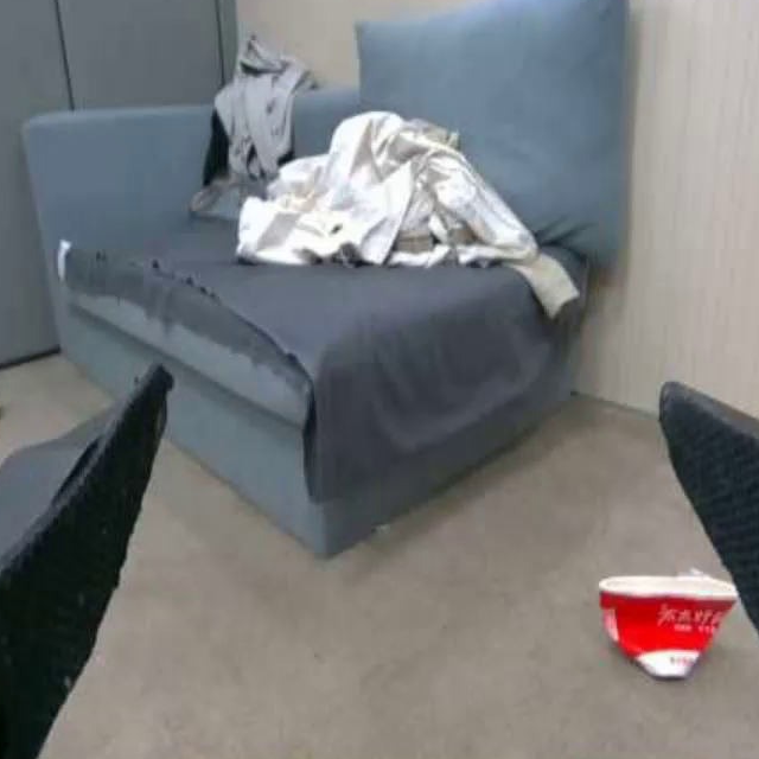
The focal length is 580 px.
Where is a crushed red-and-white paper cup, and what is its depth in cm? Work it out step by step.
Location: (662, 619)
Endpoints: (606, 630), (720, 623)
Size in the image = sqrt((720 - 606)^2 + (630 - 623)^2) = 114 px
Actual size ≈ 12.5 cm
Depth = focal length * actual size / size in the image = 580 * 12.5 / 114 = 63.6 cm
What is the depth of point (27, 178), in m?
1.705
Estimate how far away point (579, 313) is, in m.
1.165
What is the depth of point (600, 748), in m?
0.604
